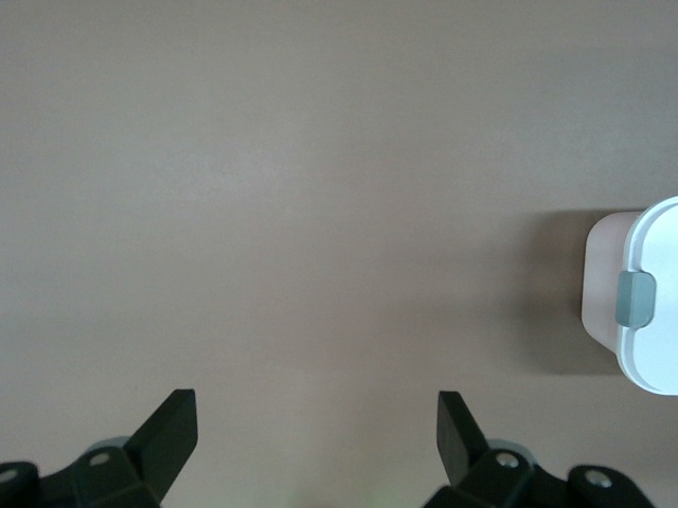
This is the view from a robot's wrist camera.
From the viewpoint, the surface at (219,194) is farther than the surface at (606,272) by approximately 93 mm.
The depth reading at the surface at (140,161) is 621 mm.
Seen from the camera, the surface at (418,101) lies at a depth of 599 mm.
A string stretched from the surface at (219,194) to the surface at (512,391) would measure 553 mm.
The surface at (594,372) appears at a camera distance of 644 mm.
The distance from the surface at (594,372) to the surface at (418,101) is 503 mm.
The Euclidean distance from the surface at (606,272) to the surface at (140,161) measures 679 mm.
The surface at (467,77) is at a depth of 594 mm.
